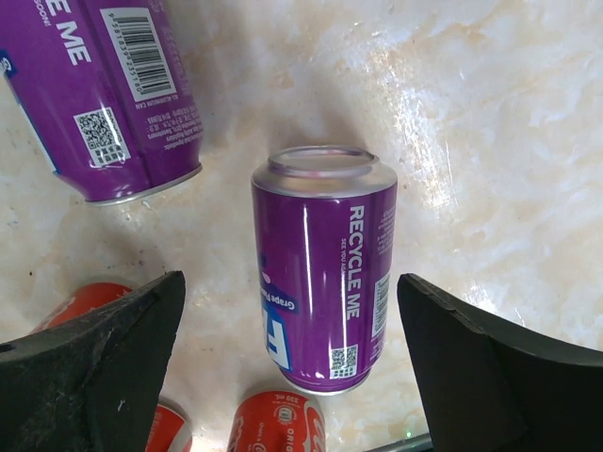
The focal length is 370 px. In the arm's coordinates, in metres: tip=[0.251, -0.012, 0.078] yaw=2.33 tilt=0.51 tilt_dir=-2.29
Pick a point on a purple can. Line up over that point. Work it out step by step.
Purple can: pixel (326, 273)
Spot straight below the gripper: (293, 272)
Offset right in the image: about 0.014 m
Offset up in the image: about 0.002 m
Image right, in the arm's axes = (cos(yaw), sin(yaw)) = (cos(2.33), sin(2.33)) = (-0.688, 0.725)
Image up, in the arm's axes = (-sin(yaw), cos(yaw)) = (-0.725, -0.688)
Move = offset right * image right + offset up * image up = 0.014 * (-0.688, 0.725) + 0.002 * (-0.725, -0.688) = (-0.011, 0.009) m
Goal = tip + move = (0.251, -0.012) + (-0.011, 0.009) = (0.240, -0.003) m
Distance to move = sqrt((-0.011)^2 + 0.009^2) = 0.014 m
Lined up before the move (within 0.02 m)? 0.014 < 0.02, so yes
